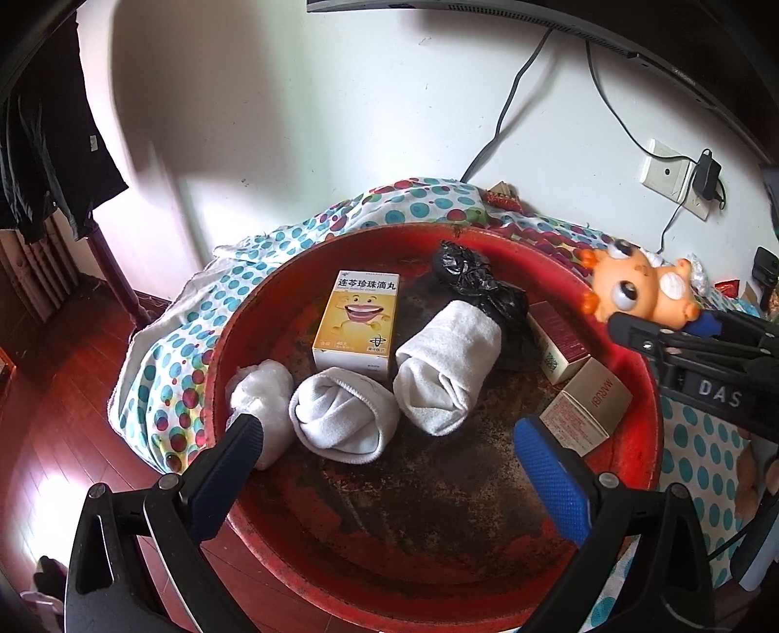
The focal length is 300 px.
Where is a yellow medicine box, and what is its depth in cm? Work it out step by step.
Pixel: (353, 339)
Endpoints: (321, 319), (393, 327)
Apparent size = √((393 - 321)² + (327 - 319)²) = 72 px
Real size ≈ 5.1 cm
Depth = focal length × real size / apparent size = 300 × 5.1 / 72 = 21.2 cm
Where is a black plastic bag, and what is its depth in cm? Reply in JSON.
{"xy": [466, 280], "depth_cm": 21.5}
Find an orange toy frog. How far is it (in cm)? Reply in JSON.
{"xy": [626, 284], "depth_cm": 13.9}
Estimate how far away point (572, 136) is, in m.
0.314
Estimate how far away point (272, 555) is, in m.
0.098
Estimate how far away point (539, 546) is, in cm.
12.8
